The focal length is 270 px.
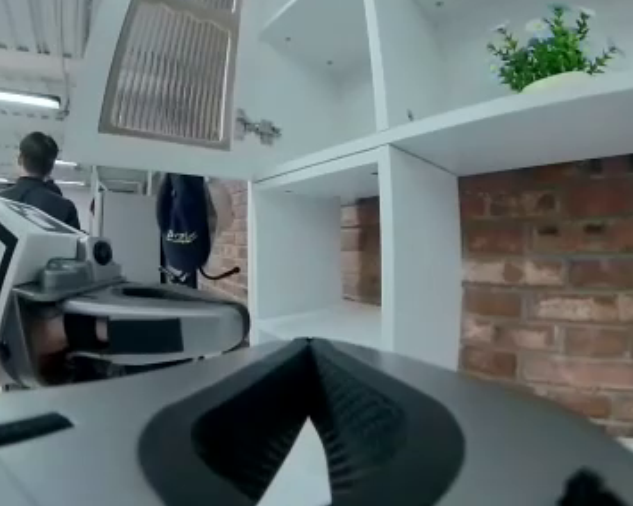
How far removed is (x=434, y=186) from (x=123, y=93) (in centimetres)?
47.5

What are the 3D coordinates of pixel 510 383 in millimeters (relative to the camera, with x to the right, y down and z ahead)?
(364, 262, 438)

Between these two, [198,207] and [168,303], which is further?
[198,207]

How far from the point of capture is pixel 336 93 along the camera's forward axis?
593 mm

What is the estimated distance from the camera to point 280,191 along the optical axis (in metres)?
0.465

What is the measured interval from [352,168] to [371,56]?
137mm

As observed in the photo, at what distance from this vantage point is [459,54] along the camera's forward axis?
375mm

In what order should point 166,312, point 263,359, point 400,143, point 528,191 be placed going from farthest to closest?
1. point 528,191
2. point 400,143
3. point 166,312
4. point 263,359

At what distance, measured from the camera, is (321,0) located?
13.59 inches

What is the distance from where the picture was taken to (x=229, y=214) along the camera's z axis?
754mm

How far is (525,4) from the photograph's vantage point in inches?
10.51

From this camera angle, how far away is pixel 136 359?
0.126 metres

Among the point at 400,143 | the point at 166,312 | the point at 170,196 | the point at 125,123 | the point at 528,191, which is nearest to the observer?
the point at 166,312

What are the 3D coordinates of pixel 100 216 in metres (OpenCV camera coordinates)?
(-1.733, -0.233, 1.799)

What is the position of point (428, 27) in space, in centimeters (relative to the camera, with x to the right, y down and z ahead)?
(21.1, -40.1, 36.3)

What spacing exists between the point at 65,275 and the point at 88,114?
1.007 feet

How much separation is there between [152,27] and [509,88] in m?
0.608

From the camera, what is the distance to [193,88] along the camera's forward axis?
371mm

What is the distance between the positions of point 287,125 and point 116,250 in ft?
6.939

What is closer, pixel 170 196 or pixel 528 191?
pixel 528 191

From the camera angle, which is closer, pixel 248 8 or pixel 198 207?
pixel 248 8

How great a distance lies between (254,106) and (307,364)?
47.5cm

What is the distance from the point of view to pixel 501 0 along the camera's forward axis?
29.0 centimetres
